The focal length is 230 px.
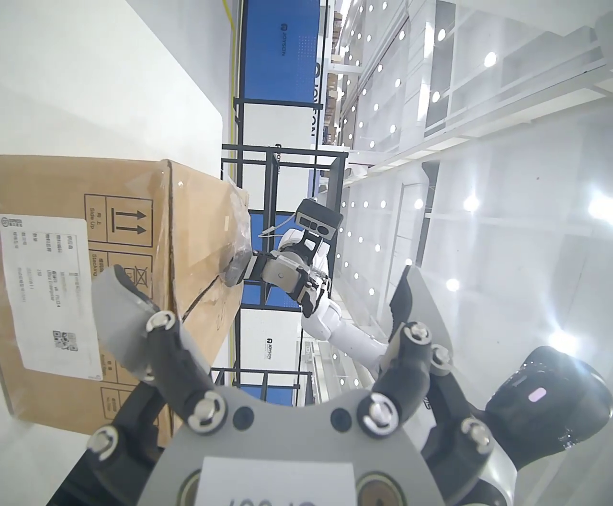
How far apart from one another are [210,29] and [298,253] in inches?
102.54

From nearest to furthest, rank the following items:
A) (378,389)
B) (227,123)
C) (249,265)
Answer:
1. (378,389)
2. (249,265)
3. (227,123)

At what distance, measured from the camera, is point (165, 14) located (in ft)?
4.189

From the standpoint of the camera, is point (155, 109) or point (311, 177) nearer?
point (155, 109)

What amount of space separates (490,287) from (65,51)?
566.0 cm

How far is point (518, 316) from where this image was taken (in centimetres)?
376.4

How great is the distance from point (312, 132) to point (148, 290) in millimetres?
3475

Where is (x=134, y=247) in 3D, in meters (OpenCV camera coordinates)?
(-0.110, -0.007, 0.156)

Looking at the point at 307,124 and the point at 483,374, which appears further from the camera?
the point at 483,374

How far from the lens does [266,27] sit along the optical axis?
263.0 cm

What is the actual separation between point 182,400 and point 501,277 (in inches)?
216.78

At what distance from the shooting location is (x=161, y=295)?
165 millimetres

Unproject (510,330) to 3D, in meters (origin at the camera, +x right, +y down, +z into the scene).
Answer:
(3.872, 1.296, 3.839)

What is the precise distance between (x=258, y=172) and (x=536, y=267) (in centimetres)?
471.6

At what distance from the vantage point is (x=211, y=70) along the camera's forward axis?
80.35 inches

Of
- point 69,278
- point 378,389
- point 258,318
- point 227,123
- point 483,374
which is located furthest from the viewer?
point 483,374

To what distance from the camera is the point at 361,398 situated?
60 millimetres

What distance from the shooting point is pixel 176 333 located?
75 millimetres

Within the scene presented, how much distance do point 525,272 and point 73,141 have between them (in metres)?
5.451

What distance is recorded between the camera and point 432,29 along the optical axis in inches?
162.31

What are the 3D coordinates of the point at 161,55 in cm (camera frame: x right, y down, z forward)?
(-22.6, -34.7, 36.8)

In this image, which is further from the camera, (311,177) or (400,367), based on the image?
(311,177)

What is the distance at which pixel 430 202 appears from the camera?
5.117m
